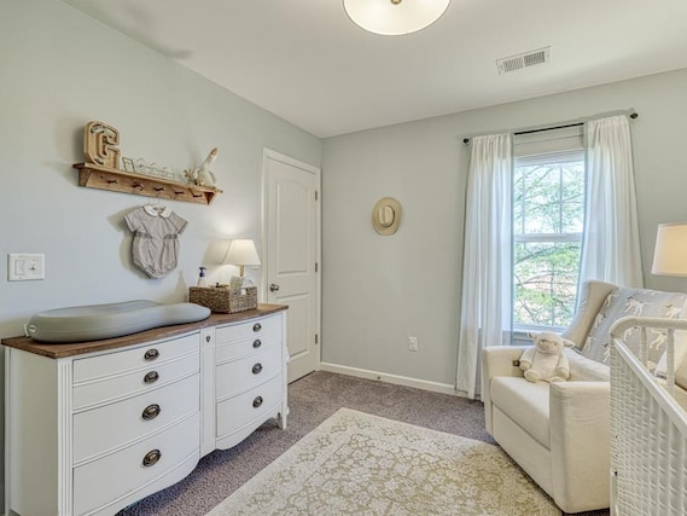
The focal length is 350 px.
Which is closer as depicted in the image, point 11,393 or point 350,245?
point 11,393

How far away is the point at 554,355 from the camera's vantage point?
78.8 inches

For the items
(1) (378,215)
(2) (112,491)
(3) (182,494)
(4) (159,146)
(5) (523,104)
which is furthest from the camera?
(1) (378,215)

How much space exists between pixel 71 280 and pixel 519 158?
3.00 metres

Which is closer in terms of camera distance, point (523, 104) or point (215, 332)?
point (215, 332)

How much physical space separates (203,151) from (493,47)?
6.41 ft

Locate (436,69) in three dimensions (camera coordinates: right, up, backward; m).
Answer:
(0.61, 1.24, -2.28)

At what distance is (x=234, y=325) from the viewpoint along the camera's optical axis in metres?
2.04

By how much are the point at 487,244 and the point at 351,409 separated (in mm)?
1657

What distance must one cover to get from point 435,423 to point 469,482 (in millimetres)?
658

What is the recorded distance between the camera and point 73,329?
143cm

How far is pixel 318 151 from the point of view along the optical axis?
360 centimetres

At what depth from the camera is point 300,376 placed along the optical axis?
3377 mm

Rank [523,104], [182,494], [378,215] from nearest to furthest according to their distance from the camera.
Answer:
[182,494], [523,104], [378,215]

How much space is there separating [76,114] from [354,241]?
2261 millimetres

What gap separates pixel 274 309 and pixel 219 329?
1.43 feet

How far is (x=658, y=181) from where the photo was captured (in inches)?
88.9

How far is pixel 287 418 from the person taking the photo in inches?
99.7

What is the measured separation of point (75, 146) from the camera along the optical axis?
180 cm

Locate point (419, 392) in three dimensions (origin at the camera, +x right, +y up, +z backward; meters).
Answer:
(0.67, -1.17, -3.04)

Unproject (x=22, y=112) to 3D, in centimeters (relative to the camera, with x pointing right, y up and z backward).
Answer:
(-141, 64, -162)

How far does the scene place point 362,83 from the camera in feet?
8.17
